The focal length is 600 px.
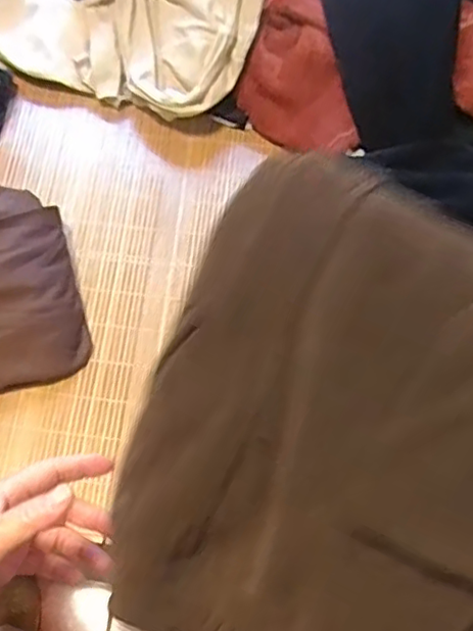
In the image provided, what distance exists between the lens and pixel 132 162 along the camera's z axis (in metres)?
0.879

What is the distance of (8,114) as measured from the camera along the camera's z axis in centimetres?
90.7

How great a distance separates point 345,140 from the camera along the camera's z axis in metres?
0.855

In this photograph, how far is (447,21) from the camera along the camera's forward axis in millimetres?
826

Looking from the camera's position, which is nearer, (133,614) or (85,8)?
(133,614)

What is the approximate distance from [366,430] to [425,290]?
0.202 ft

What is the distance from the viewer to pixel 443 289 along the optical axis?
0.872ft

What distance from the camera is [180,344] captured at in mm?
293

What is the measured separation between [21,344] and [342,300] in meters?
0.528

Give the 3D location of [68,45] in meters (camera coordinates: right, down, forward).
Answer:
(-0.233, -0.345, 0.917)

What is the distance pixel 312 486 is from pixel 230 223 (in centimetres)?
12.5

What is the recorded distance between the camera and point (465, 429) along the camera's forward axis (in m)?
0.250

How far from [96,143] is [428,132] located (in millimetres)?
428

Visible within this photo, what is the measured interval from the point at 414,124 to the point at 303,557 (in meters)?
0.693

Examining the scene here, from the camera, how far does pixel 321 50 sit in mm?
884

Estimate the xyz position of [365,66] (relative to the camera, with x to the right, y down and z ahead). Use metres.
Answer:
(0.148, -0.279, 0.847)

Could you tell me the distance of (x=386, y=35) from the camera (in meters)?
0.840

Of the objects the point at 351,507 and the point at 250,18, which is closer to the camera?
the point at 351,507

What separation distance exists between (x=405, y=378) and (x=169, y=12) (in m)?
0.788

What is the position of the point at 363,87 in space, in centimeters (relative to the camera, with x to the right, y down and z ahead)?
(14.7, -25.6, 84.6)
